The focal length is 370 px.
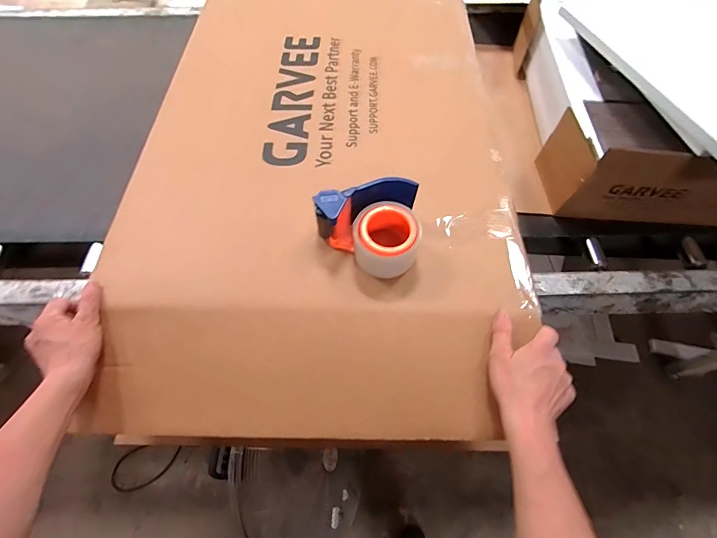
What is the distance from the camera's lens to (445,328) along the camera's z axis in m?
0.47

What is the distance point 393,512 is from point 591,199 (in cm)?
108.2

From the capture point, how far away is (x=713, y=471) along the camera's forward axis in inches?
49.01

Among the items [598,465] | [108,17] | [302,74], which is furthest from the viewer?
[598,465]

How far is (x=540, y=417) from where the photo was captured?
39.0cm

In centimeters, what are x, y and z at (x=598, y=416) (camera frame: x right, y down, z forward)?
(89.6, 54.9, 137.7)

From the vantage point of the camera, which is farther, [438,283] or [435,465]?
[435,465]

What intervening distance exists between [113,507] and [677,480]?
1.90m

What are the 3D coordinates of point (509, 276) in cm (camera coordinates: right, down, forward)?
(20.5, 1.0, 50.0)

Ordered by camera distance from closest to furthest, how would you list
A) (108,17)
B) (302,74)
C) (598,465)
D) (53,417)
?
1. (53,417)
2. (302,74)
3. (108,17)
4. (598,465)

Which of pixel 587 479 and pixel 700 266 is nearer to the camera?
pixel 700 266

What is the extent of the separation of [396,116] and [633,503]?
4.952 ft

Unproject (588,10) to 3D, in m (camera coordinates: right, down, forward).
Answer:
(0.538, -0.604, 0.863)

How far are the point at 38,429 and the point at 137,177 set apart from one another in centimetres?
38.2

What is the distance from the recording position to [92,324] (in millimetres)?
456

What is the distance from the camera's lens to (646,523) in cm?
121.3

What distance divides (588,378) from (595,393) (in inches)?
2.40

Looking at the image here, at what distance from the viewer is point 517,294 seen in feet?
1.60

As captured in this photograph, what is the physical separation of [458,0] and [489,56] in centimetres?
21.3

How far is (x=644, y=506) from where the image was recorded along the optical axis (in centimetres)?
124.0

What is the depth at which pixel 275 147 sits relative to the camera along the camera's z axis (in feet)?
2.02

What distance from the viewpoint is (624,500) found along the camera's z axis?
1270 millimetres

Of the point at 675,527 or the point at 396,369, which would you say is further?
the point at 675,527
